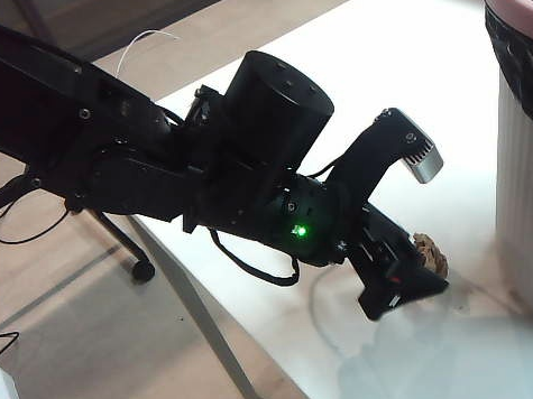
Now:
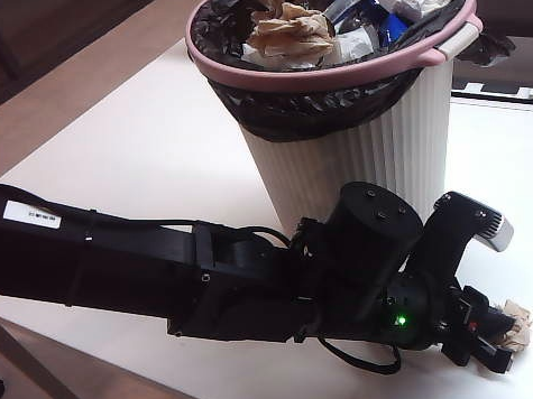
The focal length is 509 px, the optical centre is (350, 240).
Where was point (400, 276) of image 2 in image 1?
moved
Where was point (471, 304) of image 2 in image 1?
moved
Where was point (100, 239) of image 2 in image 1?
moved
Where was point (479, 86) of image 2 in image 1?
out of view
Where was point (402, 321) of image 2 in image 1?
moved
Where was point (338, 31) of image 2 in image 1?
out of view
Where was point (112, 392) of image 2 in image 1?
hidden
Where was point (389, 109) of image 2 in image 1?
out of view
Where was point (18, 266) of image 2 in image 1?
moved
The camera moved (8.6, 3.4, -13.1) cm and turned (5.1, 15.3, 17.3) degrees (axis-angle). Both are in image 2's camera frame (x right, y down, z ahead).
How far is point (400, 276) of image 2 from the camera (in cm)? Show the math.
Same point in image 1: it moved, so can't triangulate
Depth by eye ≈ 39.0 cm
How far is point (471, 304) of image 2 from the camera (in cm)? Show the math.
Same point in image 1: it moved, so can't triangulate
Depth by eye ≈ 40.1 cm
